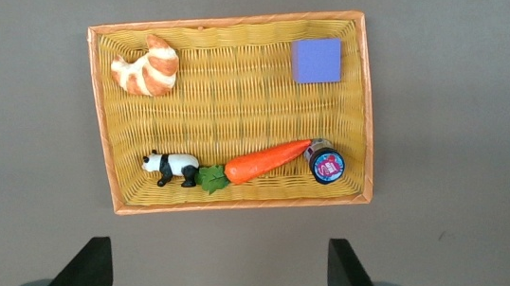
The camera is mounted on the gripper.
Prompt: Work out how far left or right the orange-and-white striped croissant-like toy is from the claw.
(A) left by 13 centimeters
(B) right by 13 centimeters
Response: A

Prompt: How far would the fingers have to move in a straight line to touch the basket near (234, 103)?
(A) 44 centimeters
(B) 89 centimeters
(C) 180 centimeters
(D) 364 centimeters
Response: A

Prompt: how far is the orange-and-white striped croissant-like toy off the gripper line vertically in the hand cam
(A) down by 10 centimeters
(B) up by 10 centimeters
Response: B

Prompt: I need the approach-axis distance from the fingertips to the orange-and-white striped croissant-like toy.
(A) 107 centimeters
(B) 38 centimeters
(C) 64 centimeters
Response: B

